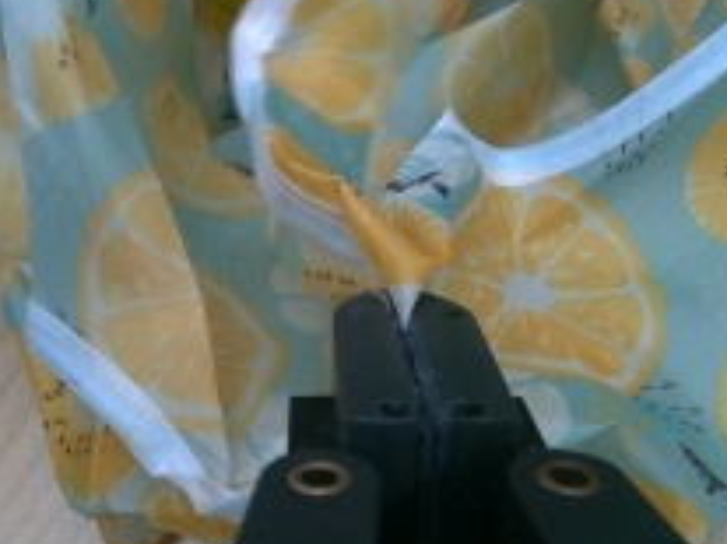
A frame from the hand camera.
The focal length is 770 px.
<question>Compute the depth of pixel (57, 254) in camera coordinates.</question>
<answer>Roughly 15 centimetres.</answer>
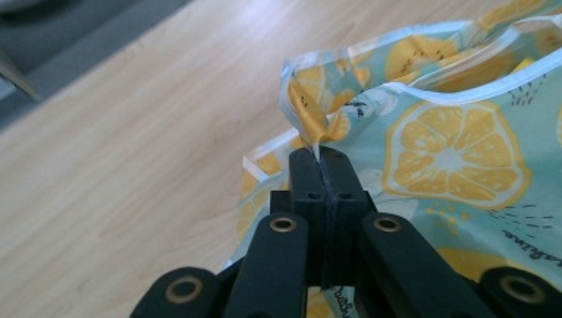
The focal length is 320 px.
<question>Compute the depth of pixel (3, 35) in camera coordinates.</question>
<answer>Roughly 139 centimetres.</answer>
